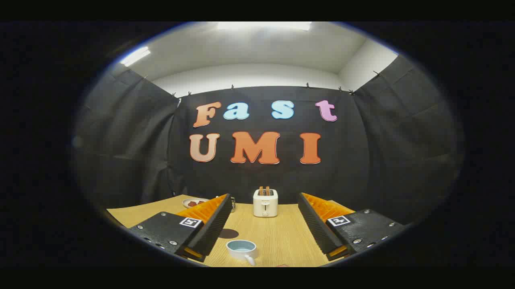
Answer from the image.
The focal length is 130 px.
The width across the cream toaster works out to 0.13 meters.
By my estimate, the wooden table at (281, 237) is 0.44 meters from the camera.
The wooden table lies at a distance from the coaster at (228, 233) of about 0.24 meters.
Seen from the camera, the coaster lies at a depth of 0.47 meters.
